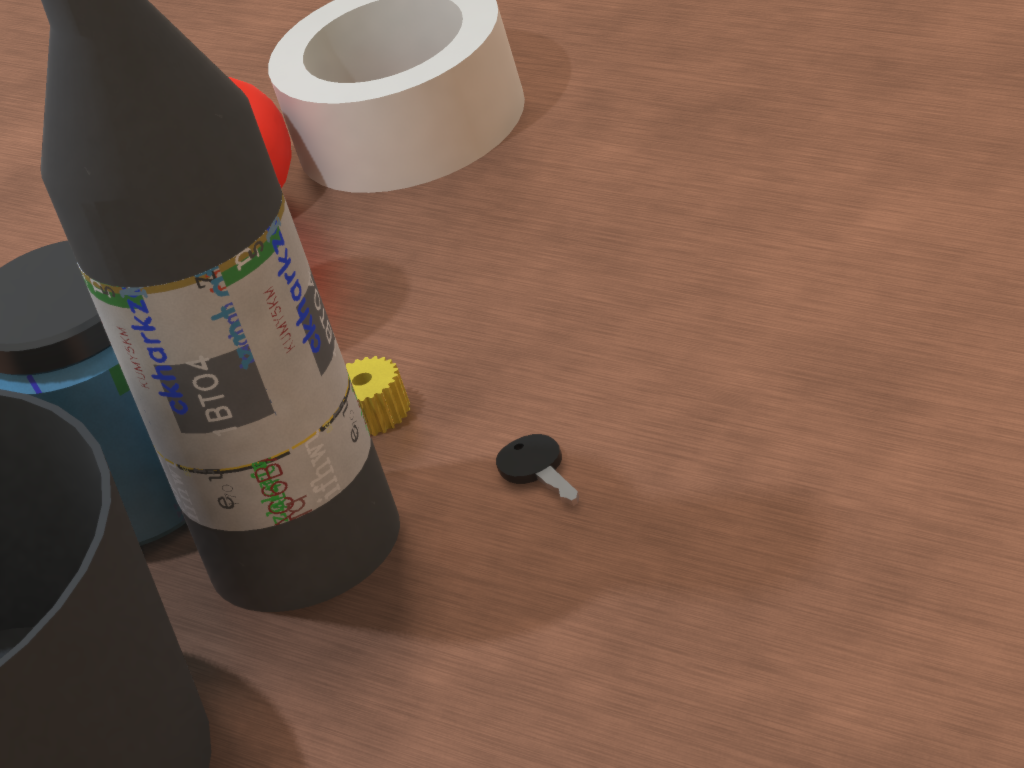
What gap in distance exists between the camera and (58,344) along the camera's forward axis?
1.052 metres

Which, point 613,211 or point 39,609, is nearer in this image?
point 39,609

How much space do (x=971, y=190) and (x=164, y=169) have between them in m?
0.371

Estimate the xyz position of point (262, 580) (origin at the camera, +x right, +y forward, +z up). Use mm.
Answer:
(-92, 1046, -72)

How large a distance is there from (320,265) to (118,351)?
248 millimetres

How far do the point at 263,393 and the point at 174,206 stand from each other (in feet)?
0.272

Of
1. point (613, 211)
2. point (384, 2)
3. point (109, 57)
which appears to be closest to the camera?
point (109, 57)

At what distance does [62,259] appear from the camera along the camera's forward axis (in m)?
1.095

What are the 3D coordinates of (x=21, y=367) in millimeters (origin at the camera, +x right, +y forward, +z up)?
(-183, 1058, 6)

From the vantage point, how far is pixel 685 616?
0.993 m

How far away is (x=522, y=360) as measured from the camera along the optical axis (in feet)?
3.756

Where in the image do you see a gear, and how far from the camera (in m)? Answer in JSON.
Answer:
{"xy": [379, 392], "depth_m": 1.121}

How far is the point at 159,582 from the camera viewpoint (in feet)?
3.570

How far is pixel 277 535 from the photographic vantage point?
1033 mm

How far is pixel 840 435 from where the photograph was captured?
1.052 meters

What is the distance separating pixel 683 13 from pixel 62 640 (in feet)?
1.830

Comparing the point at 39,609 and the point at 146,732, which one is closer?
the point at 146,732

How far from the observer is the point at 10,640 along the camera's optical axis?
107.6cm
